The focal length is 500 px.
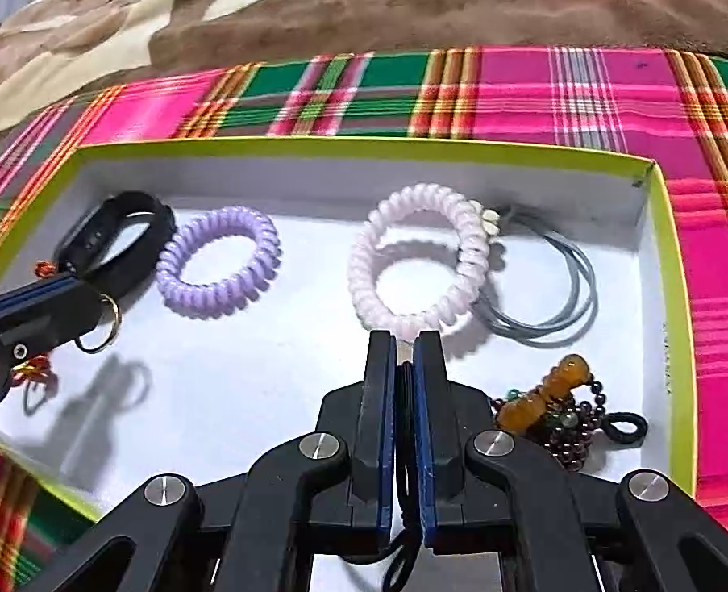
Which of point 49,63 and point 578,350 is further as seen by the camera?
point 49,63

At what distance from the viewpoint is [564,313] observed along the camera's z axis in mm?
156

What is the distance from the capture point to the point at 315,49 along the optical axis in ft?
1.44

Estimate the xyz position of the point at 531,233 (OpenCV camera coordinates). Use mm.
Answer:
(62, -22, 177)

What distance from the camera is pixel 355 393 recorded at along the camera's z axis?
95 millimetres

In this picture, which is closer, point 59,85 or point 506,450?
point 506,450

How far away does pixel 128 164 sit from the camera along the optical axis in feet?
0.75

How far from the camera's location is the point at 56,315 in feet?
0.50

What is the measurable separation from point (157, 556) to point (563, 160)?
0.535 feet

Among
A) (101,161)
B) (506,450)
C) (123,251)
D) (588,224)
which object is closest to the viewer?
(506,450)

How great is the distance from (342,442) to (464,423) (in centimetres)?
2.2

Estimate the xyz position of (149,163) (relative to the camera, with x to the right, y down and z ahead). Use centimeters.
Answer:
(-10.7, -6.2, 22.4)

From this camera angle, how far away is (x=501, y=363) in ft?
0.50

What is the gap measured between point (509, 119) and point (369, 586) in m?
0.20

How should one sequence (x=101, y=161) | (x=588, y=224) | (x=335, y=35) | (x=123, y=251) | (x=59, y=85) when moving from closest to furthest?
(x=588, y=224) < (x=123, y=251) < (x=101, y=161) < (x=335, y=35) < (x=59, y=85)

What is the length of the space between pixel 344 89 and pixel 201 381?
0.588 feet

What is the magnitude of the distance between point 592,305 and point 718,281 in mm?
52

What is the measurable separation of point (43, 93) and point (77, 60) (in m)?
0.07

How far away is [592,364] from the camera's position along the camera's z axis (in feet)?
0.48

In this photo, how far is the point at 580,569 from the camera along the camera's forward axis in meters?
0.05

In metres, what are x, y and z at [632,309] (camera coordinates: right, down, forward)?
(0.091, 0.007, 0.152)

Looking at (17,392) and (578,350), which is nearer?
(578,350)

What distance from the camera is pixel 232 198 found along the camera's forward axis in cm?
21.9
